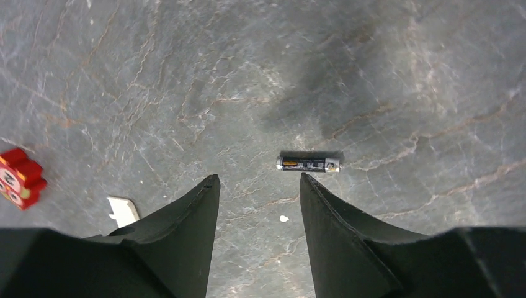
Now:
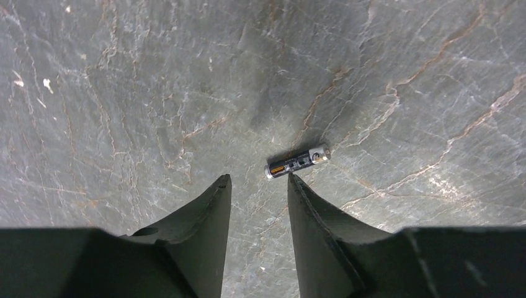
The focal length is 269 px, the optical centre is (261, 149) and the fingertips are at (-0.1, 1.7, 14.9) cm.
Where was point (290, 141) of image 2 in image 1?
[312, 144]
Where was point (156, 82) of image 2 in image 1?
[225, 39]
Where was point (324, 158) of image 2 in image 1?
[336, 170]
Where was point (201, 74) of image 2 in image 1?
[271, 53]
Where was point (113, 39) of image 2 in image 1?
out of view
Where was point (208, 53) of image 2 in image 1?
[289, 39]
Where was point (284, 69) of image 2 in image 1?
[344, 83]
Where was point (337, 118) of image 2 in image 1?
[361, 142]
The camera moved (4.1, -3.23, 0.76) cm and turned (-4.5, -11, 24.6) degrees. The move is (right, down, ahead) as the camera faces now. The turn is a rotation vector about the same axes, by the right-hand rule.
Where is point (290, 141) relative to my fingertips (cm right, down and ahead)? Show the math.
Same point in image 1: (312, 144)
Lens distortion: small
Without the rotation = (312, 144) rotated by (4.5, 11, -24.6) degrees = (355, 89)
Disparity in x = 355 - 290 = 65 px
Pixels from centre = 355 - 261 = 94 px
Depth = (focal length * move right - pixels from centre * move ahead) / disparity = (269 * 4.1 - 94 * 0.76) / 65 = (1102.9 - 71.44) / 65 = 1031.46 / 65 = 15.9 cm
Right of the camera = (x - centre x) * depth / focal length = (290 - 261) * 15.9 / 269 = 1.7 cm
Down from the camera = (y - centre y) * depth / focal length = (141 - 149) * 15.9 / 269 = -0.5 cm
Offset = (right, down, depth) - fingertips = (1.7, -0.5, 15.9) - (-0.1, 1.7, 14.9) = (1.8, -2.2, 1.0) cm
Would closing now pinch that exact spot? no
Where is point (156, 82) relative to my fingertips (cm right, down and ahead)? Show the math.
Same point in image 1: (225, 39)
Lens distortion: small
Without the rotation = (225, 39) rotated by (4.5, 11, -24.6) degrees = (228, 32)
Disparity in x = 228 - 156 = 72 px
Pixels from centre = 228 - 261 = -33 px
Depth = (focal length * move right - pixels from centre * move ahead) / disparity = (269 * 4.1 - (-33) * 0.76) / 72 = (1102.9 - (-25.08)) / 72 = 1127.98 / 72 = 15.7 cm
Right of the camera = (x - centre x) * depth / focal length = (156 - 261) * 15.7 / 269 = -6.1 cm
Down from the camera = (y - centre y) * depth / focal length = (82 - 149) * 15.7 / 269 = -3.9 cm
Offset = (right, down, depth) - fingertips = (-6.1, -3.9, 15.7) - (-0.1, 1.7, 14.9) = (-6.0, -5.6, 0.8) cm
Would closing now pinch that exact spot? no
